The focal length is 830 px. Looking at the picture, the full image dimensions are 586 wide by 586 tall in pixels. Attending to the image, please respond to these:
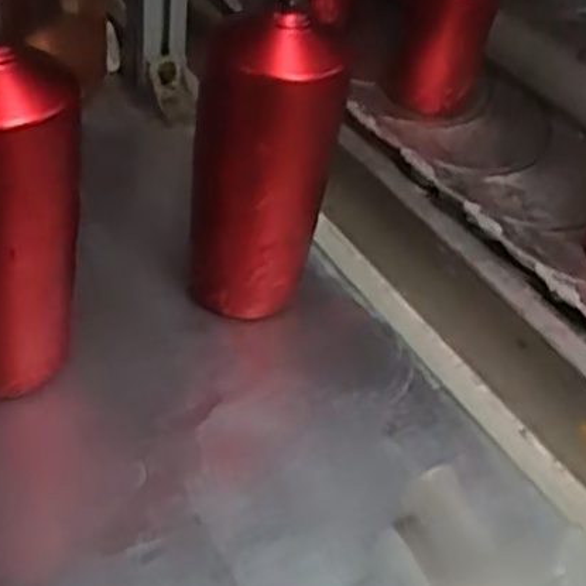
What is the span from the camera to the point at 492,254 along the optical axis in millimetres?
597

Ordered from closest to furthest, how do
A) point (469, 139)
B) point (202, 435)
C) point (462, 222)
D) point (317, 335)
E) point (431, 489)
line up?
point (431, 489) → point (202, 435) → point (317, 335) → point (462, 222) → point (469, 139)

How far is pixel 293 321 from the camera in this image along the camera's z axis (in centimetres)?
55.4

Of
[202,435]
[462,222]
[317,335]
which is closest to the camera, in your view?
[202,435]

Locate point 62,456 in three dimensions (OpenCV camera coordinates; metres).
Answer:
(-0.122, 0.087, 0.439)

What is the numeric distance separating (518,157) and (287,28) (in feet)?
1.167

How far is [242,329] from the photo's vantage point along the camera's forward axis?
544 millimetres

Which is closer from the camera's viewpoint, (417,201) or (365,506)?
(365,506)

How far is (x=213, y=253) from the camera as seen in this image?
1.718 ft

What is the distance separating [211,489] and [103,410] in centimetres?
7.6

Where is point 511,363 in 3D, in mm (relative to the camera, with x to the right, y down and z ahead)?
(148, 48, 568)

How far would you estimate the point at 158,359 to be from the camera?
50.8cm

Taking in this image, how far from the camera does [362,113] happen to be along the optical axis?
72.6cm

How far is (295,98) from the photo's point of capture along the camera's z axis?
0.444 meters

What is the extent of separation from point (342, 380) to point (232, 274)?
9.5 cm

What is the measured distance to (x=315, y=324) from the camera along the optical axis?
558 mm

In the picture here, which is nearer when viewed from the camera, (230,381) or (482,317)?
(230,381)

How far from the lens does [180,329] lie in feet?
1.753

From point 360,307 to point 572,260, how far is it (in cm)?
16.0

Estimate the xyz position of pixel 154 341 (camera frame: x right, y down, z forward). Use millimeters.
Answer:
(-89, 31, 531)

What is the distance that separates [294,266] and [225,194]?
0.249ft

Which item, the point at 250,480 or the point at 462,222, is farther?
the point at 462,222

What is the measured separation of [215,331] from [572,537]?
0.808ft
